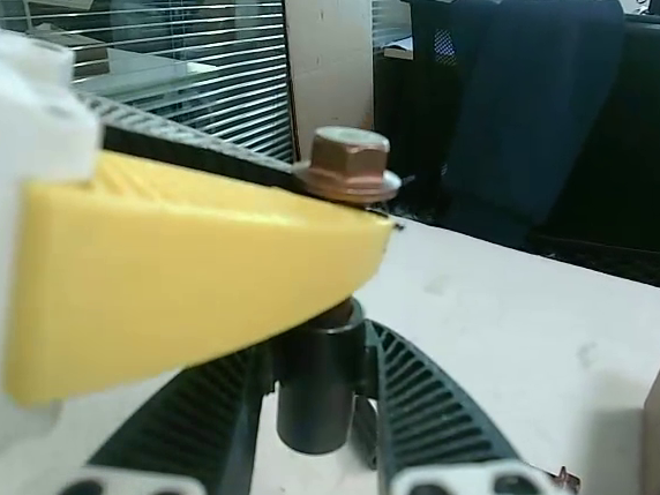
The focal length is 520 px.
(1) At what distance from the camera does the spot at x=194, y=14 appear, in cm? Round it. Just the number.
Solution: 111
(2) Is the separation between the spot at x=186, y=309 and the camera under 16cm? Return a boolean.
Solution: true
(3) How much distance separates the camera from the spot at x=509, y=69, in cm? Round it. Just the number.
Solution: 47
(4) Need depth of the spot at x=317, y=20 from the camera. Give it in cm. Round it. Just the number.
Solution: 137
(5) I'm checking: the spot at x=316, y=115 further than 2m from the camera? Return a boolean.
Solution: false
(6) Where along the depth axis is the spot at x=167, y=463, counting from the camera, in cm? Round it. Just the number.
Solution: 8
